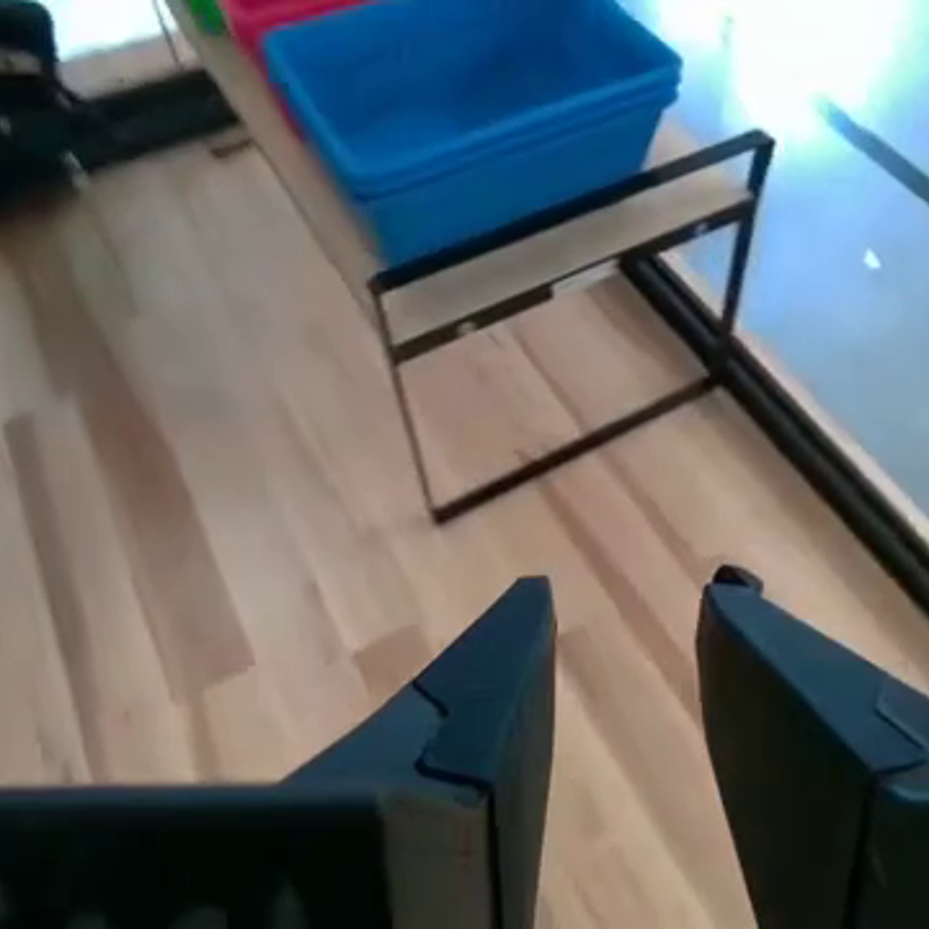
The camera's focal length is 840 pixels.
**Question:** If you want to line up with the blue basket at pixel (x=476, y=104), is it a left or a right move?
1) right 2) left
**Answer:** 2

**Question:** How far in front of the end effector tip, along its axis, is the blue basket at pixel (x=476, y=104)?
1) 9.8 inches 2) 21.9 inches 3) 14.7 inches
**Answer:** 3

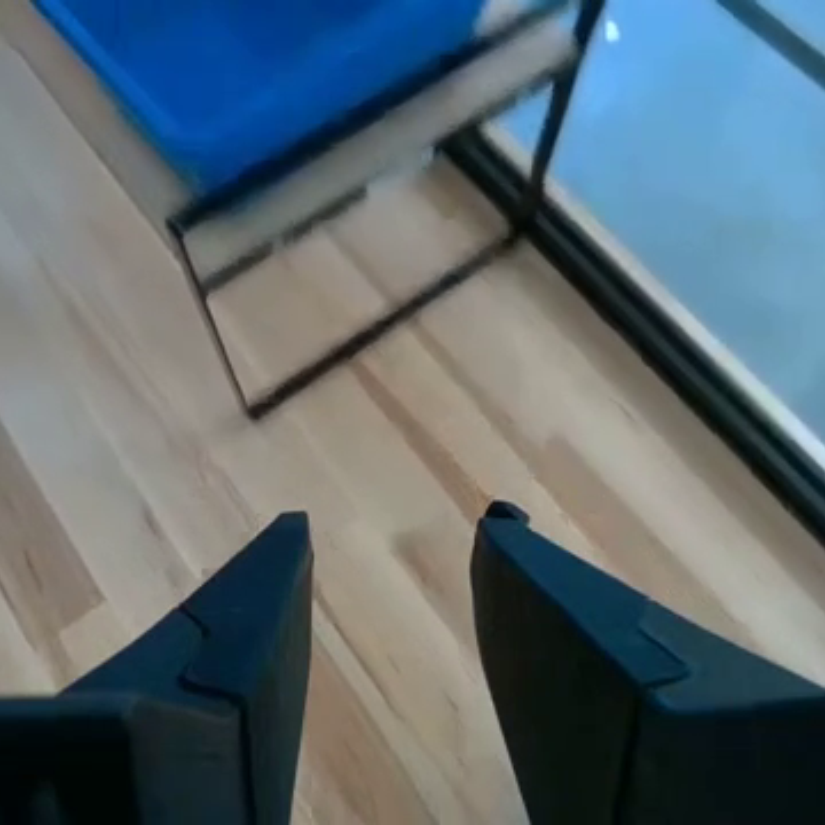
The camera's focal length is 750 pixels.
**Question:** If you want to line up with the blue basket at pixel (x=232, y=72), is it a left or a right move?
1) right 2) left
**Answer:** 2

**Question:** How far in front of the end effector tip, along its axis, is the blue basket?
1) 10.2 inches 2) 4.9 inches
**Answer:** 1

